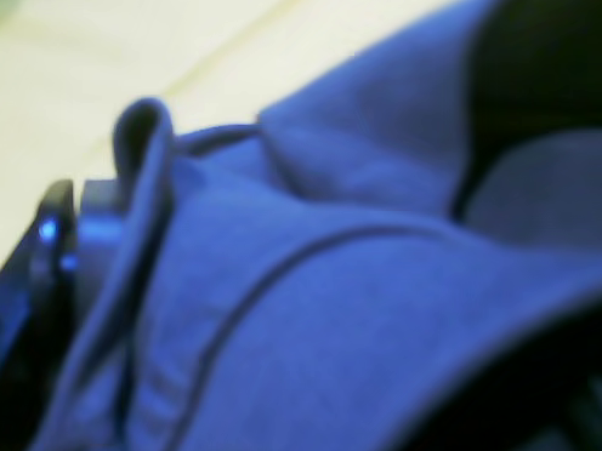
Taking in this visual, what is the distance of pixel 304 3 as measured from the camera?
276mm

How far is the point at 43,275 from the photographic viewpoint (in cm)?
8.7

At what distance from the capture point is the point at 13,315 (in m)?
0.079

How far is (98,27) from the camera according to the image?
11.66 inches
